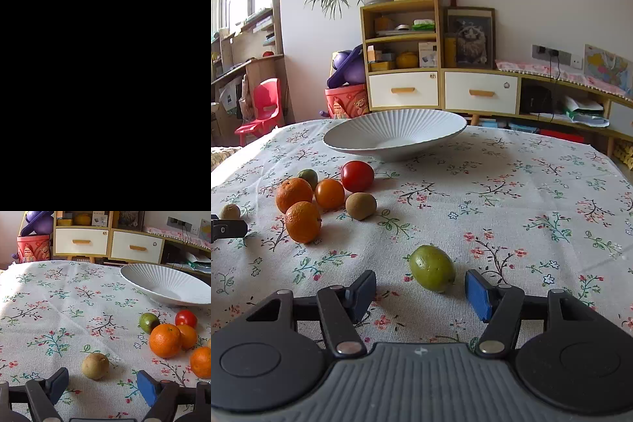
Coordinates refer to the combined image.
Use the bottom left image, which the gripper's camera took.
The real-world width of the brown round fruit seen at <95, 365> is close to 2.7 centimetres.
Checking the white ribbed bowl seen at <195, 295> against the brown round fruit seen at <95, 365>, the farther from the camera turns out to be the white ribbed bowl.
